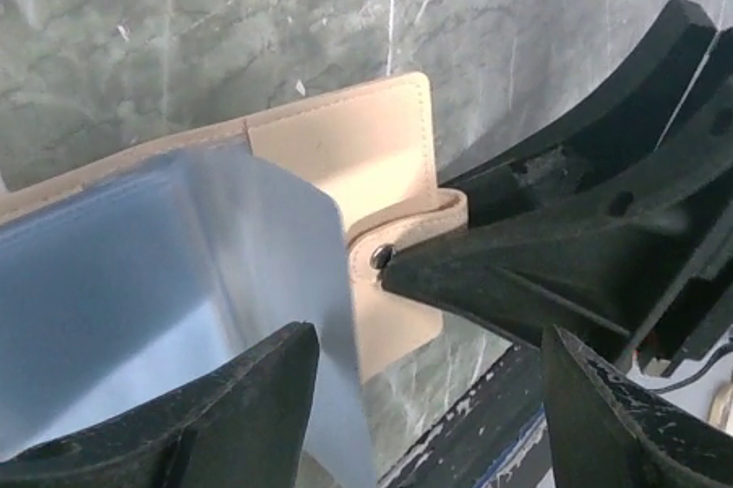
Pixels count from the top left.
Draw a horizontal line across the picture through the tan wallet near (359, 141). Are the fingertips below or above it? Below
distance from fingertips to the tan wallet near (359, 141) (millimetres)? Approx. 72mm
